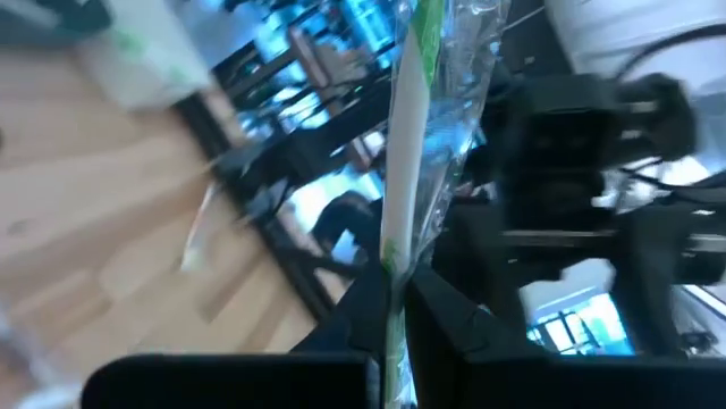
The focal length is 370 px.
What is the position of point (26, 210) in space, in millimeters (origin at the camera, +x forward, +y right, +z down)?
(325, -303, 2)

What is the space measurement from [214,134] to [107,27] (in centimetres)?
23.6

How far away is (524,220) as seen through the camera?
220 millimetres

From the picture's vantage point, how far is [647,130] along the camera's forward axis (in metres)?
0.235

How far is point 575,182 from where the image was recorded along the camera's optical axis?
0.709ft

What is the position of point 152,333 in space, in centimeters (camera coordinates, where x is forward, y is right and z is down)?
(38.0, -22.2, 13.1)

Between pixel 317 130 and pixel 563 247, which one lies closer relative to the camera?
pixel 563 247

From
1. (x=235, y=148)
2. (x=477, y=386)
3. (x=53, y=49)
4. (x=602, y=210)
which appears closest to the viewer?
(x=477, y=386)

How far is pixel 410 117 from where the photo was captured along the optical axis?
0.089 meters

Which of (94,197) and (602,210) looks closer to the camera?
(602,210)

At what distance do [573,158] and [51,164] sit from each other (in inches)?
18.25

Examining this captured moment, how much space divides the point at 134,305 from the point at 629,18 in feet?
12.727

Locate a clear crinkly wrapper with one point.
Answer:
(404, 170)

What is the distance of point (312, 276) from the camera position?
0.709 metres

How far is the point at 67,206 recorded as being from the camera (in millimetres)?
361

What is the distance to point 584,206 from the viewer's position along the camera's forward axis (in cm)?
21.5

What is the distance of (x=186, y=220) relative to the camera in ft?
1.650

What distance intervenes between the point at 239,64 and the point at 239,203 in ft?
6.678
